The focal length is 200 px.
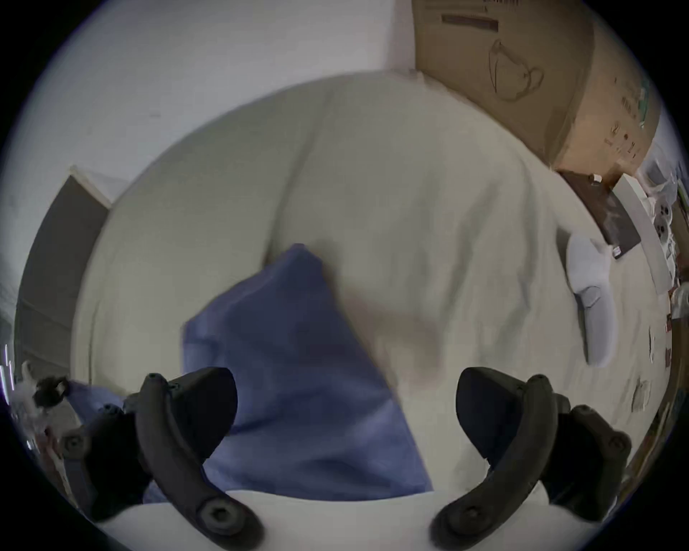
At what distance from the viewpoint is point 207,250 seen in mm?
187

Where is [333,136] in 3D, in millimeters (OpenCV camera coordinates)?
(-15, -188, 235)

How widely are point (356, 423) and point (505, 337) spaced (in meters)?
0.12

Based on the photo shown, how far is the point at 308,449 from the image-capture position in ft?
0.33

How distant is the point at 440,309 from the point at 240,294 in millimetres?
153

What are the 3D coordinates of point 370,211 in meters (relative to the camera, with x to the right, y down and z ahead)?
(0.022, -0.056, 0.171)

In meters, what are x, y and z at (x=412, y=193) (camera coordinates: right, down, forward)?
(0.064, -0.077, 0.173)

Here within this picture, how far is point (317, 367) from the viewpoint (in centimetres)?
12.1

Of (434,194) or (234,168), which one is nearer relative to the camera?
(434,194)

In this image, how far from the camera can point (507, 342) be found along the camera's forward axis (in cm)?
11.0

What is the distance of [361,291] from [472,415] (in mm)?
112

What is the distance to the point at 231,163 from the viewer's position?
0.843 feet

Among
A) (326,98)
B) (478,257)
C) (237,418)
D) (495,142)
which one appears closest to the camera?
(237,418)

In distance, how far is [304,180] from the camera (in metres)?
0.20

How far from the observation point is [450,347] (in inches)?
4.62

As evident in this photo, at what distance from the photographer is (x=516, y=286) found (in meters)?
0.12

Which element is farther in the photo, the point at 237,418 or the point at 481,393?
the point at 237,418

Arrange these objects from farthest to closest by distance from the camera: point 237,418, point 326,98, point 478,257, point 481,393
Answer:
point 326,98 > point 478,257 > point 237,418 > point 481,393

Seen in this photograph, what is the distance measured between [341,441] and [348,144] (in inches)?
11.56

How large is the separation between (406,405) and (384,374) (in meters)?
0.03

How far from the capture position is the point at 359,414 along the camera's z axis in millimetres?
107

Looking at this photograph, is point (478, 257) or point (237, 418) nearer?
point (237, 418)

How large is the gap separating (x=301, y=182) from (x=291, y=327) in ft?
0.50
